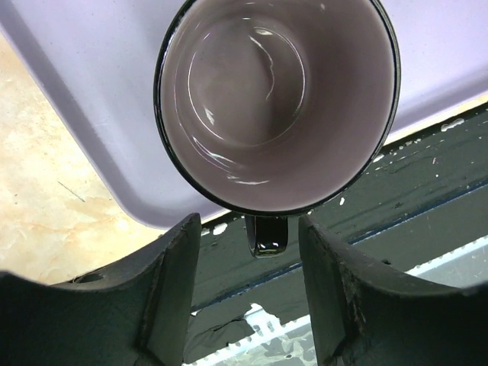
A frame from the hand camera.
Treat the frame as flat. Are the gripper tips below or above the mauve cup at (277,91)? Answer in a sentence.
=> In the frame, the gripper tips are below the mauve cup at (277,91).
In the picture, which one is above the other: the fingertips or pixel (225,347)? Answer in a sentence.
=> The fingertips appear above pixel (225,347) in the picture.
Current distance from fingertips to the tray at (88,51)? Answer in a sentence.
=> Measured at the fingertips, my distance to the tray at (88,51) is 127 millimetres.
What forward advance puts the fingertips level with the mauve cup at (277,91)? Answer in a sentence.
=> Looking down the gripper's axis, the fingertips are behind the mauve cup by 74 millimetres.
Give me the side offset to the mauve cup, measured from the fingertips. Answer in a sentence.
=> Measured sideways from the fingers, the position of the mauve cup is 16 millimetres right.
